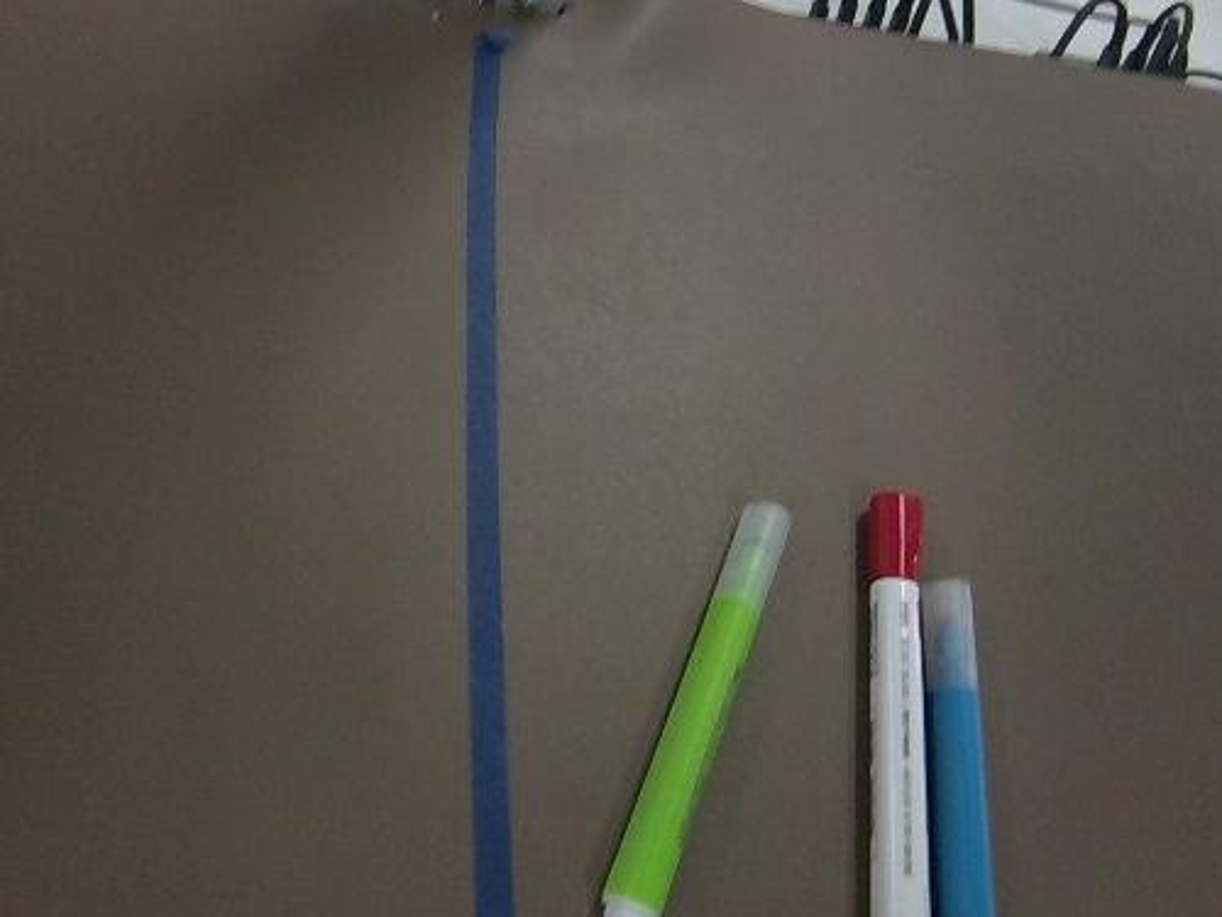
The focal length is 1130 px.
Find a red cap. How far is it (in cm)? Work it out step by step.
Pixel: (893, 512)
Endpoints: (895, 492), (895, 575)
Apparent size = 575 - 492 = 83 px
Physical size ≈ 2.8 cm
Depth = focal length × physical size / apparent size = 1130 × 2.8 / 83 = 38.1 cm
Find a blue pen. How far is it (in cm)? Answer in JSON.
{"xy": [959, 778], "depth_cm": 32.8}
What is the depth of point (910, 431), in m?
0.40
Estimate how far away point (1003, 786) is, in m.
0.34
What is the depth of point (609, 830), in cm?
30.8
